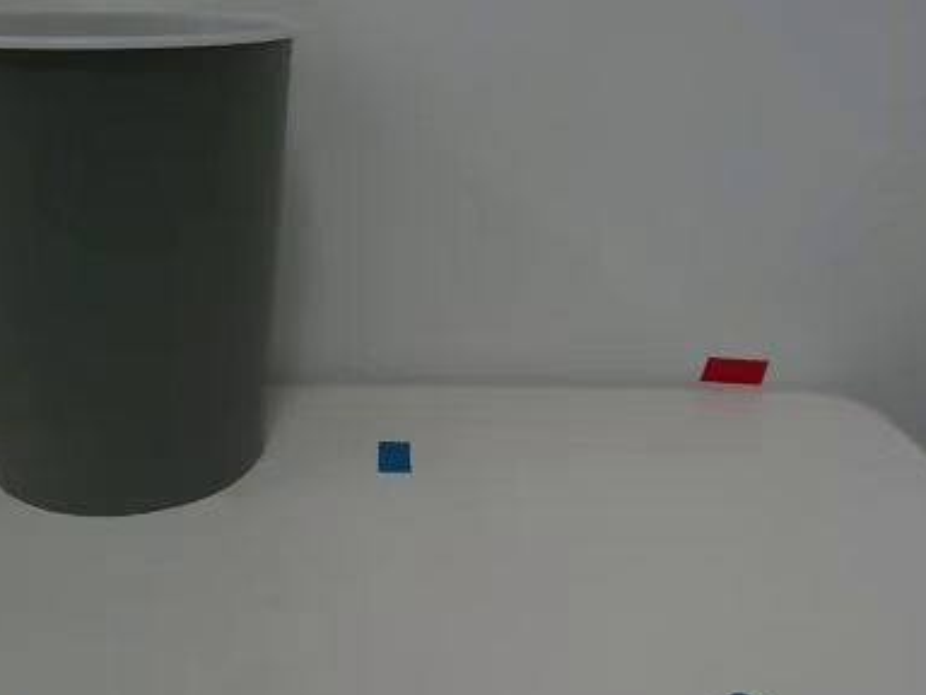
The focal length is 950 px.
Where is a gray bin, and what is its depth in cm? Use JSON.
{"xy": [100, 247], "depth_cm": 41.4}
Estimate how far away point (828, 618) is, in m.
0.432
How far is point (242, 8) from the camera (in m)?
0.539
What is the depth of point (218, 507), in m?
0.504
